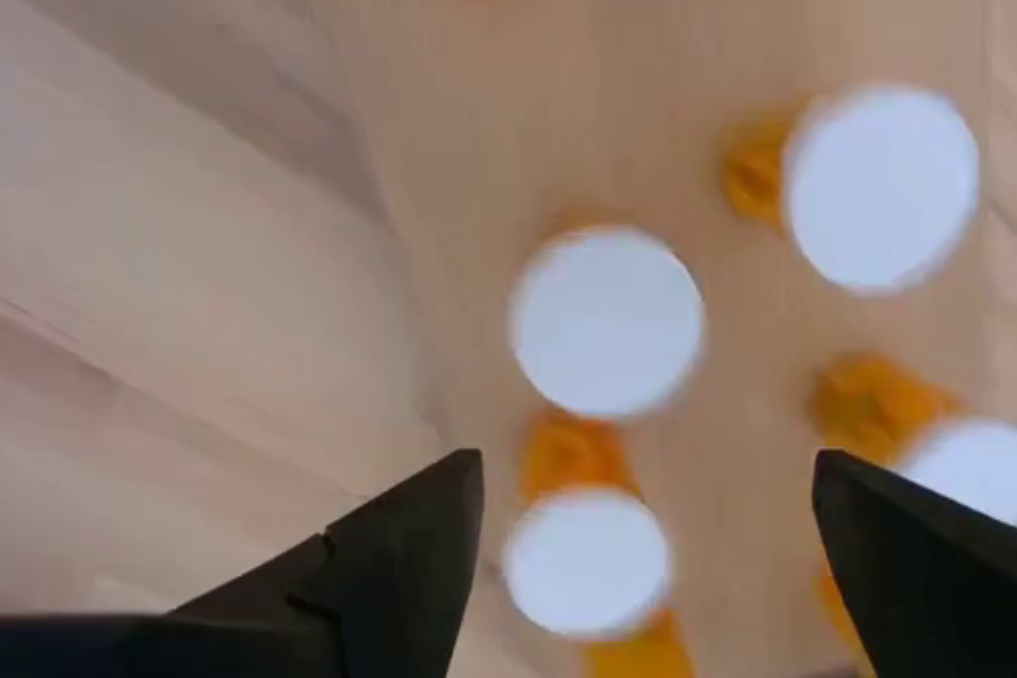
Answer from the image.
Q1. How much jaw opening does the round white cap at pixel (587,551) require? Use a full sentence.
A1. The span of the round white cap at pixel (587,551) from edge to edge is 1.8 in.

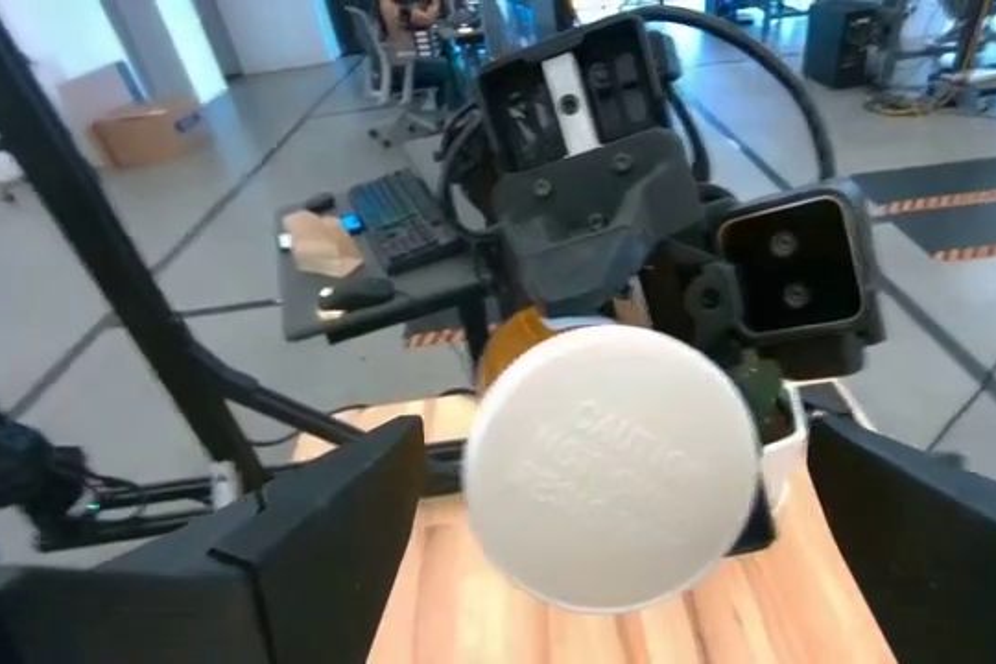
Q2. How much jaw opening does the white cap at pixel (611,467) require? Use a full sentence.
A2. The span of the white cap at pixel (611,467) from edge to edge is 1.8 in.

